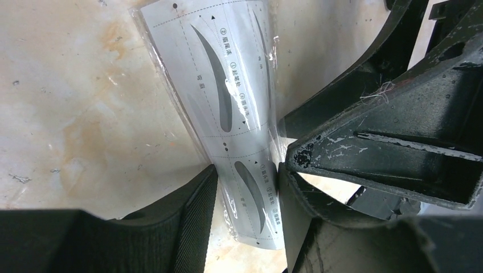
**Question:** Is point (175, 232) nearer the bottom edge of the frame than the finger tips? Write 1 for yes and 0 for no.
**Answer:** 1

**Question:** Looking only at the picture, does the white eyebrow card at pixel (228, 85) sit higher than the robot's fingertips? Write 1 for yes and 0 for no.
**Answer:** 1

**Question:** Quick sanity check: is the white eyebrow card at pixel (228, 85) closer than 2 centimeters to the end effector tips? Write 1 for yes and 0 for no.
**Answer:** 0

